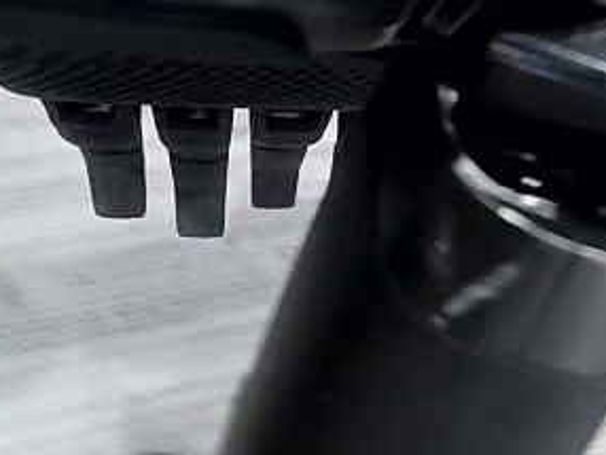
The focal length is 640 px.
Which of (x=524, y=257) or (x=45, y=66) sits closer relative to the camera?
(x=524, y=257)

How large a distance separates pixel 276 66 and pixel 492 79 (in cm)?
2.5

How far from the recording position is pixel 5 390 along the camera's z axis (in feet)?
1.88

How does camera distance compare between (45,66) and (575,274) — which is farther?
(45,66)

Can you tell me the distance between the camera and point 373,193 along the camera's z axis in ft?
0.21

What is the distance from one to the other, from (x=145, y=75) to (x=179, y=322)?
55.6 centimetres

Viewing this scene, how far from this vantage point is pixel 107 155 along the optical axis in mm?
143

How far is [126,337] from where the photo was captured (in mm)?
601

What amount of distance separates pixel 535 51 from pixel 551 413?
3.4cm

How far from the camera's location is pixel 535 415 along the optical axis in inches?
2.45

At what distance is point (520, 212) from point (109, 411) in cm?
60.0

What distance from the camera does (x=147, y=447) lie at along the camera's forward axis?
0.60 meters

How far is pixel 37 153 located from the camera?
59.3 cm

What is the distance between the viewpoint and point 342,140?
7.4 cm

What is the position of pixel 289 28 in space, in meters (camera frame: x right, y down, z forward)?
(-0.001, -0.019, 0.061)

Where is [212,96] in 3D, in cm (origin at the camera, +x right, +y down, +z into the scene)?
(-1.2, -1.8, 8.6)

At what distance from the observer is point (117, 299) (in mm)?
601

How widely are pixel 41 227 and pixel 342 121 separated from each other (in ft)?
1.85

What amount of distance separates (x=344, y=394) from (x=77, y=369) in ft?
1.89

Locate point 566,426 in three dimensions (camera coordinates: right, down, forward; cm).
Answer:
(2.6, 1.9, 6.4)

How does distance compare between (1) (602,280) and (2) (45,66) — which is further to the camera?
(2) (45,66)
